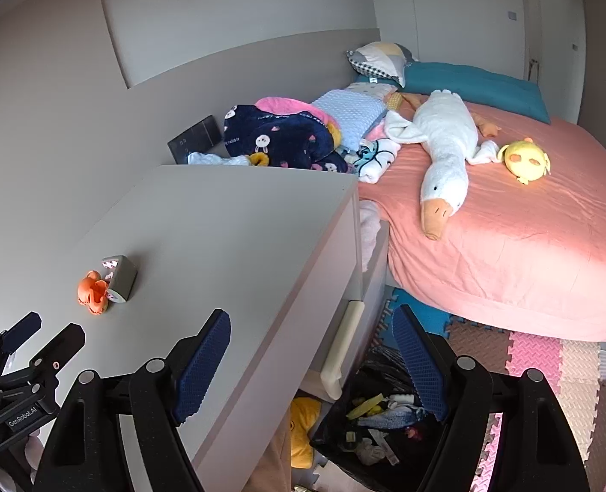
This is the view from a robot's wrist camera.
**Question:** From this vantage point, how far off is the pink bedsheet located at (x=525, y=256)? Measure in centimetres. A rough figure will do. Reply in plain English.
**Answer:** The z-distance from the camera to the pink bedsheet located at (x=525, y=256) is 56 cm.

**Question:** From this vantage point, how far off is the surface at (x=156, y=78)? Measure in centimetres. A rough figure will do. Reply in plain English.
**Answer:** The z-distance from the camera to the surface at (x=156, y=78) is 47 cm.

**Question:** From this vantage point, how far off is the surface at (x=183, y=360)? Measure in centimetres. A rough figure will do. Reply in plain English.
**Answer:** The z-distance from the camera to the surface at (x=183, y=360) is 8 cm.

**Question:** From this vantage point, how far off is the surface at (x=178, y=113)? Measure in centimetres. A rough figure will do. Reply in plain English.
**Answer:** The z-distance from the camera to the surface at (x=178, y=113) is 57 cm.

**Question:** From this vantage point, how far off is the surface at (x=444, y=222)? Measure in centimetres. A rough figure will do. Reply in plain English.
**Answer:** The z-distance from the camera to the surface at (x=444, y=222) is 63 cm.

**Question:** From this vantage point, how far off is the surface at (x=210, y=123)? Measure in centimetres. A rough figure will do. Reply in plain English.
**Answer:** The z-distance from the camera to the surface at (x=210, y=123) is 67 cm.

